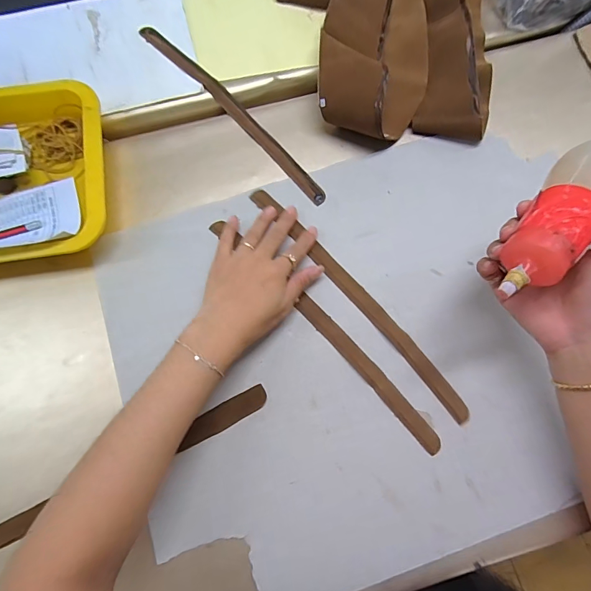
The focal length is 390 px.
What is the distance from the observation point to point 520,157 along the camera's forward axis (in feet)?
1.47

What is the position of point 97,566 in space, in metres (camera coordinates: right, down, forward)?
(-0.126, 0.172, 0.246)

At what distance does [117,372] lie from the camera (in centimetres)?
38.8

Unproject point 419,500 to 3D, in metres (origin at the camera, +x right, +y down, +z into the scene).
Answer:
(0.114, 0.188, 0.355)

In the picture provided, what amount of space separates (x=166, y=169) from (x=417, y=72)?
0.32 meters

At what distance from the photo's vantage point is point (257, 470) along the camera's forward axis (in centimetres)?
36.5

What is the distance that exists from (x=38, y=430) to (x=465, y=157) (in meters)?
0.54

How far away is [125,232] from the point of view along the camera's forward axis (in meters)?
0.42

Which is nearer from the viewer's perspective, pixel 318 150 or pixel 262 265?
pixel 262 265

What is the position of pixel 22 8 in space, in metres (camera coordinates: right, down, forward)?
(-0.347, -0.364, 0.492)

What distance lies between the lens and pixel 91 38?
48.4cm

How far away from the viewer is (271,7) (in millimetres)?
499

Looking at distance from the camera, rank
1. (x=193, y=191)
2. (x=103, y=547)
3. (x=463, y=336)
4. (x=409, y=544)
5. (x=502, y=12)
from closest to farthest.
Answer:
1. (x=103, y=547)
2. (x=409, y=544)
3. (x=463, y=336)
4. (x=193, y=191)
5. (x=502, y=12)

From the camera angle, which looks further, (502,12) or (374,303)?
(502,12)

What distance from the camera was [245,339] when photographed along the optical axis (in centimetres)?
35.0

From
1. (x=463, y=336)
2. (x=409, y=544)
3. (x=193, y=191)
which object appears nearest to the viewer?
(x=409, y=544)

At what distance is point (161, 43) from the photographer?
0.48 metres

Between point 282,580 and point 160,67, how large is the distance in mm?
565

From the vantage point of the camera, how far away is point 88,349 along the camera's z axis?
0.40m

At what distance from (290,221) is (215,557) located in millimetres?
332

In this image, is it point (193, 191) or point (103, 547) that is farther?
point (193, 191)

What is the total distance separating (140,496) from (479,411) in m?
0.31

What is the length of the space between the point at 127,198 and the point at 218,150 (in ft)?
0.39
